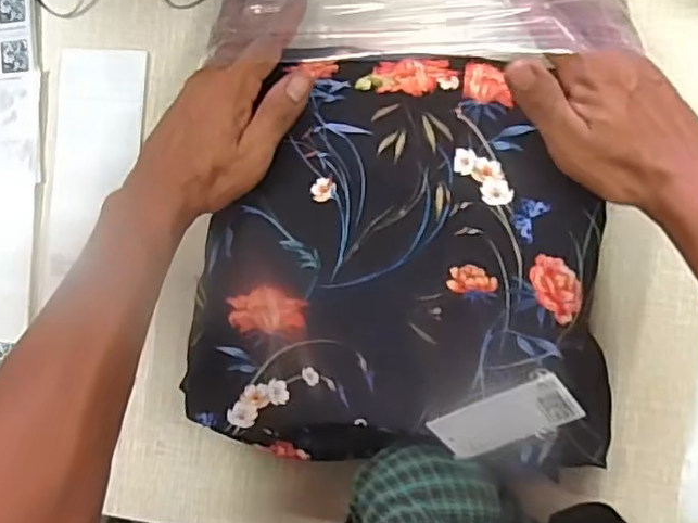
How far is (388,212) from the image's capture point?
1.307 ft

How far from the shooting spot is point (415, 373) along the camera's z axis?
40.4 cm

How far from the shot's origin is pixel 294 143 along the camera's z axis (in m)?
0.397

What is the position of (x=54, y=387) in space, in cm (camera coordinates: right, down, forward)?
(-14.2, 6.1, 30.6)

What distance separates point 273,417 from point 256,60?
0.225 m

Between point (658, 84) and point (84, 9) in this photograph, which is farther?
point (84, 9)

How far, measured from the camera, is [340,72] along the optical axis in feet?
1.347

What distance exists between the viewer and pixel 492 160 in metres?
0.396

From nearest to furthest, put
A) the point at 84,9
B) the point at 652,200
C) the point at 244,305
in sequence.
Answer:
the point at 652,200 → the point at 244,305 → the point at 84,9

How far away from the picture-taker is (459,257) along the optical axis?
401 mm

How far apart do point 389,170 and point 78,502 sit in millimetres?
245

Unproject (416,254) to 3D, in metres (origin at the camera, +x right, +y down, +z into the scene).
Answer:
(0.039, -0.005, 0.401)

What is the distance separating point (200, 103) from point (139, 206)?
7.2 centimetres

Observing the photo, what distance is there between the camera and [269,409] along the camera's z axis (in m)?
0.421

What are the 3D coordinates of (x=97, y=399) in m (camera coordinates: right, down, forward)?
(-0.127, 0.069, 0.321)

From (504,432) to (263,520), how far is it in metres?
0.197

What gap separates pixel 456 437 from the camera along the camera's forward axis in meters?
0.401

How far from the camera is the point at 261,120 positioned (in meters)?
0.376

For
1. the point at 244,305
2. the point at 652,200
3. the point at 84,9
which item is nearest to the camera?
the point at 652,200

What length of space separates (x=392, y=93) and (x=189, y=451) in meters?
0.299

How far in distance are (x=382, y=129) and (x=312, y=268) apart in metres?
0.096

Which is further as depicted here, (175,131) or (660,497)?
(660,497)
